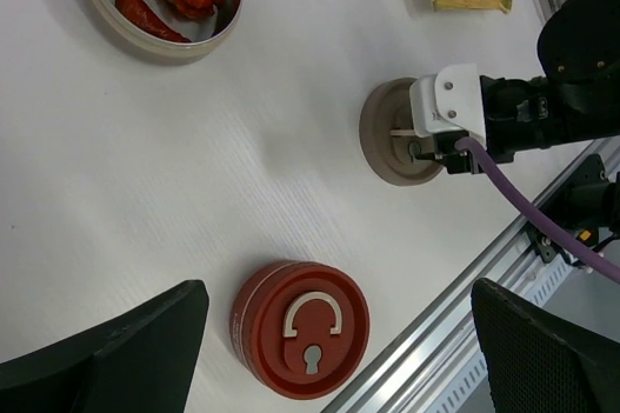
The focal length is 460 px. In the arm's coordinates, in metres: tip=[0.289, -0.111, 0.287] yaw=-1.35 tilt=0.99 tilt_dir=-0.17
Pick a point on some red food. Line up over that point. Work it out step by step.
Red food: at (128, 4)
Spot straight below the gripper: (173, 258)
Error right in the image ≈ -0.041 m
Error up in the image ≈ 0.192 m
Image right, in the arm's axes = (cos(yaw), sin(yaw)) = (cos(-1.35), sin(-1.35)) = (0.219, -0.976)
Image up, in the arm's axes = (-sin(yaw), cos(yaw)) = (0.976, 0.219)
Move = error right × image right + error up × image up = -0.041 × (0.219, -0.976) + 0.192 × (0.976, 0.219) = (0.178, 0.082) m
Target = tip + move = (0.289, -0.111) + (0.178, 0.082) = (0.467, -0.029) m
Distance to move = √(0.178² + 0.082²) = 0.196 m
Lined up before moving (within 0.02 m)? 0.196 ≥ 0.02, so no
